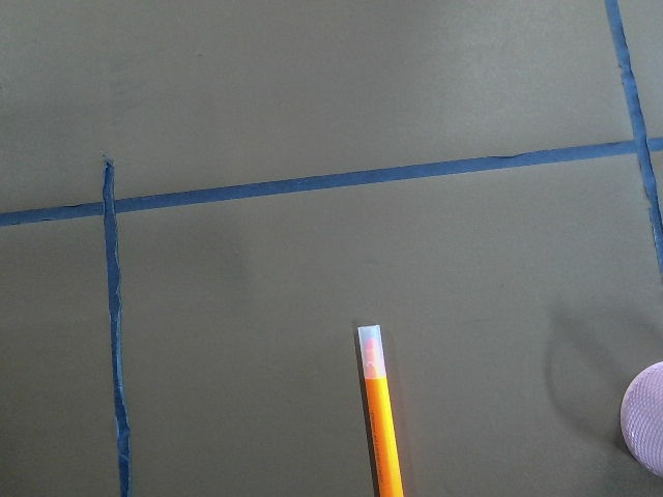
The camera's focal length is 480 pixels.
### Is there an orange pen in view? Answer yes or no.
yes

